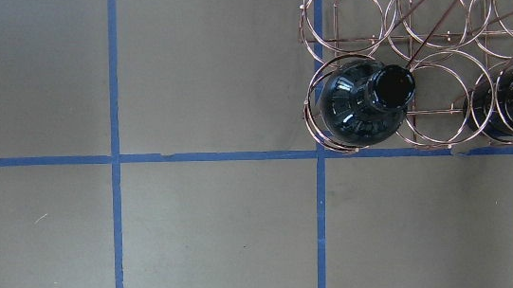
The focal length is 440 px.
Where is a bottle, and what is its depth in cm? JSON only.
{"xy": [367, 95], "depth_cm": 27.7}
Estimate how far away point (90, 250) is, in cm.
52.9
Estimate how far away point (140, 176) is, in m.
0.52
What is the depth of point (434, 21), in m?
0.51
